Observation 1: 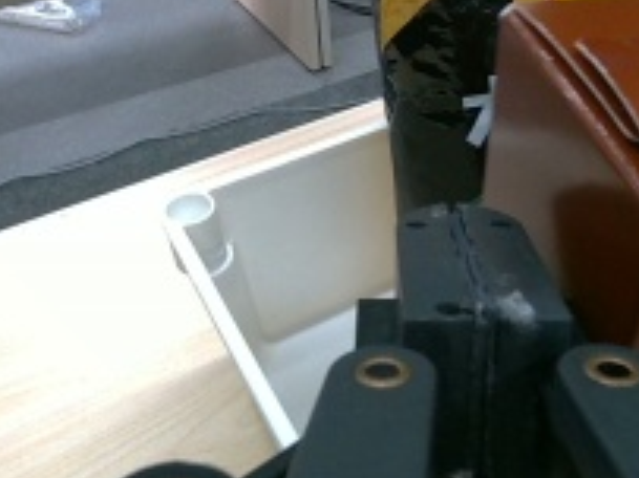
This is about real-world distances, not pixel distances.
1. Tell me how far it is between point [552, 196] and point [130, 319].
roughly 26.1 centimeters
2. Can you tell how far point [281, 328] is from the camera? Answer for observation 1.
roughly 29.3 centimeters
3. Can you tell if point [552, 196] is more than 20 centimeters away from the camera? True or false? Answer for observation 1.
false
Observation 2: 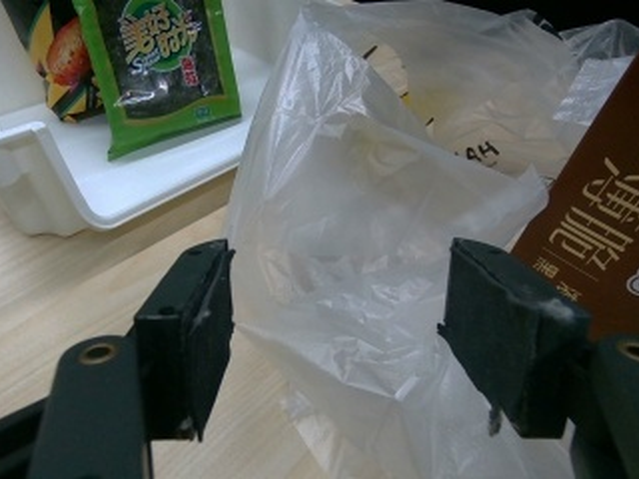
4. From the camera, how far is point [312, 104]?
roughly 14.9 centimeters
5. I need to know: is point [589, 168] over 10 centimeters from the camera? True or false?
true
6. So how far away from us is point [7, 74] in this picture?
roughly 32.8 centimeters
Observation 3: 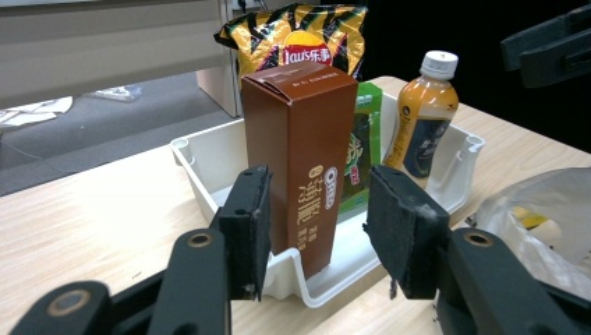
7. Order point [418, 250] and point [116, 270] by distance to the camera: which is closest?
point [418, 250]
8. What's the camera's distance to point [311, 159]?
roughly 19.3 centimeters
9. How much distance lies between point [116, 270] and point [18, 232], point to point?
roughly 13.2 centimeters
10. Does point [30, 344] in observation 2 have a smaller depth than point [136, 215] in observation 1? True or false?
true
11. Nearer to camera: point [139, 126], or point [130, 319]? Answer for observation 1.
point [130, 319]
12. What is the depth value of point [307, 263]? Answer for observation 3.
roughly 26.2 centimeters
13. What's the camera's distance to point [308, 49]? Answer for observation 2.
roughly 15.8 centimeters
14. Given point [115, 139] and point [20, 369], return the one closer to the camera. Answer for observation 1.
point [20, 369]
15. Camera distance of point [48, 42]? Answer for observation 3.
roughly 114.8 centimeters
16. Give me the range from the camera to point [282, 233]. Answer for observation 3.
roughly 22.7 centimeters
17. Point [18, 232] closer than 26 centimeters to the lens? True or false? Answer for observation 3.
false
